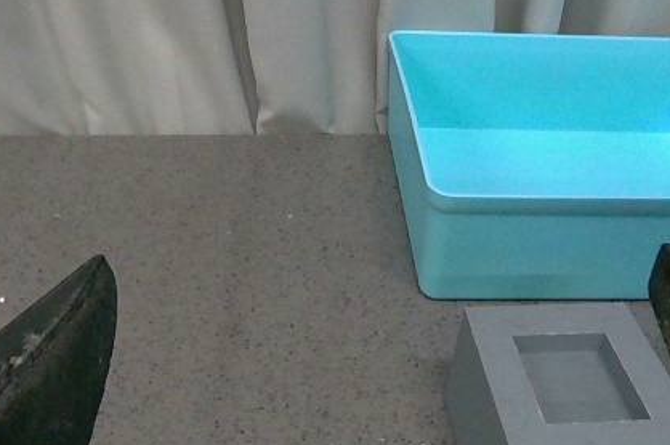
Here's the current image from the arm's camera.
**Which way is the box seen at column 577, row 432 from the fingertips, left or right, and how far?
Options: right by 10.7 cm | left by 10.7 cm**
right by 10.7 cm

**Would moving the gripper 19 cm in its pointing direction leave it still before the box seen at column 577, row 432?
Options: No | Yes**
No

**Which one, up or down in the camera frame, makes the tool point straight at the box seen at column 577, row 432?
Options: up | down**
down

